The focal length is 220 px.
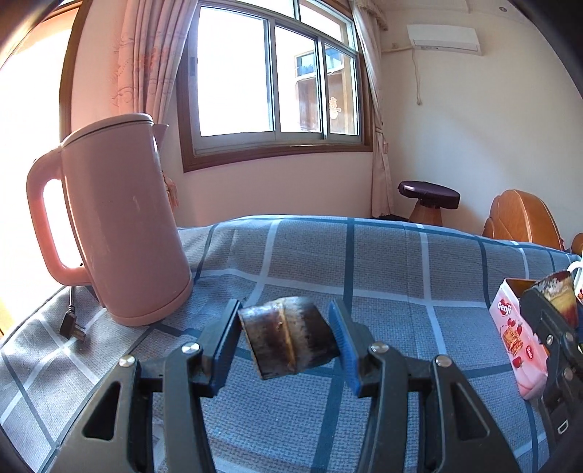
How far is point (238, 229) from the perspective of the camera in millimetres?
316

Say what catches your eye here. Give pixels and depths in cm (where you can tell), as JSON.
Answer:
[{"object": "pink kettle", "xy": [120, 225], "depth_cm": 17.8}, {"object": "blue checked cloth", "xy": [383, 276], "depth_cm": 25.2}, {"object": "pink tin", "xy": [510, 328]}]

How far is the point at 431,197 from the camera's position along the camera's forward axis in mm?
1520

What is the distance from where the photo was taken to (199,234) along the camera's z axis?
34.7 centimetres

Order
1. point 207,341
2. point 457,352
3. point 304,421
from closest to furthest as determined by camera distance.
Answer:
point 207,341, point 304,421, point 457,352

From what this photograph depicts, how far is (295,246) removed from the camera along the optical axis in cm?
28.6

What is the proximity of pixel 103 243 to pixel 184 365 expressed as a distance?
189 mm

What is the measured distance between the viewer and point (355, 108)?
1.771m

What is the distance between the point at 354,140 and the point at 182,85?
161.4 centimetres

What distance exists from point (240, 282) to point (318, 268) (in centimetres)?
9.6

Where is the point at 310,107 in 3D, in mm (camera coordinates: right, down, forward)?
(191, -1059, 1424)

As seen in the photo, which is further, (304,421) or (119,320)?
(119,320)

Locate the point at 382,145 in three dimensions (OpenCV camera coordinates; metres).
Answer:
(0.977, -1.040, 1.918)

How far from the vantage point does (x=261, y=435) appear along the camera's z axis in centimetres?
11.5

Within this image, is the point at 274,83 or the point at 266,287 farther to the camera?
the point at 274,83

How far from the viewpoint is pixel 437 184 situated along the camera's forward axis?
1.732 m

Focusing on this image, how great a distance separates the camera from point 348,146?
170.1 cm

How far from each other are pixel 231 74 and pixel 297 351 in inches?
53.26
